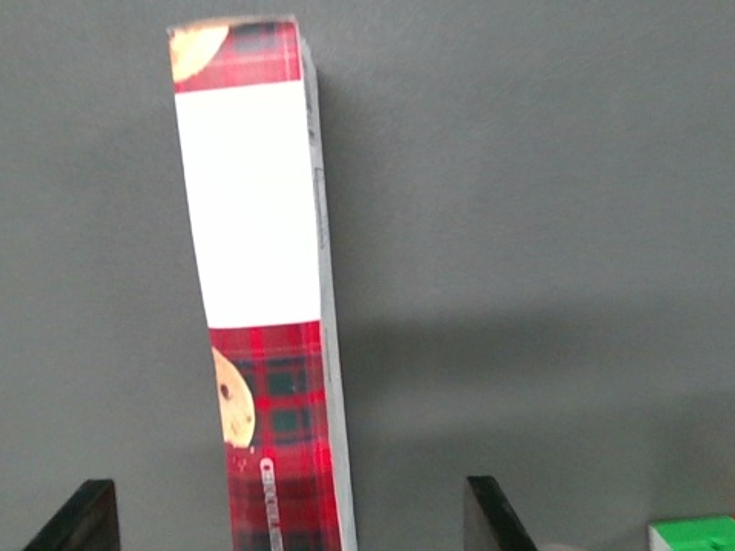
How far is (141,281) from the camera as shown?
0.28m

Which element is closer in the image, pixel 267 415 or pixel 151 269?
pixel 267 415

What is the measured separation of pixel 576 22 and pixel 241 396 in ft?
0.67

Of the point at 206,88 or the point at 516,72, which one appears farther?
the point at 516,72

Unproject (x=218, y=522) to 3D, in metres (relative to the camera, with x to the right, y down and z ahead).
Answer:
(-0.078, 0.130, 0.304)

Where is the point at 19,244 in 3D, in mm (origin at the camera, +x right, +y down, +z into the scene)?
(-167, -15, 275)

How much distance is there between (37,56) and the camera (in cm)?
25.9

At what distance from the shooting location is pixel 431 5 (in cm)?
25.7

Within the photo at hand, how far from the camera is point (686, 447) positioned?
0.955 ft

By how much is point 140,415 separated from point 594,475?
0.23 metres

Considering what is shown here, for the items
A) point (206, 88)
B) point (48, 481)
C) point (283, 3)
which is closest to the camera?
point (206, 88)

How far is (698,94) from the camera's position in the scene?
263 millimetres

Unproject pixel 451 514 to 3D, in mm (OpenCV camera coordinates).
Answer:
(42, 119, 296)

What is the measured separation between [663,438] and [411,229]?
0.16 meters

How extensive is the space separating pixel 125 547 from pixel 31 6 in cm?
26.8

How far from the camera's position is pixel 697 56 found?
0.854 feet

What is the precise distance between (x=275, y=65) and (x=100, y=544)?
0.14 metres

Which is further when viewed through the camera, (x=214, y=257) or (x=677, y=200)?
(x=677, y=200)

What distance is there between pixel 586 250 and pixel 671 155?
53 millimetres

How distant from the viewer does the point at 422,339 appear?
0.28 metres

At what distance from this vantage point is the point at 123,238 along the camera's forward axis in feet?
0.91

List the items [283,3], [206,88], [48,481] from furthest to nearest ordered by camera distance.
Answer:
[48,481], [283,3], [206,88]

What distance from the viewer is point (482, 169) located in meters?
0.27
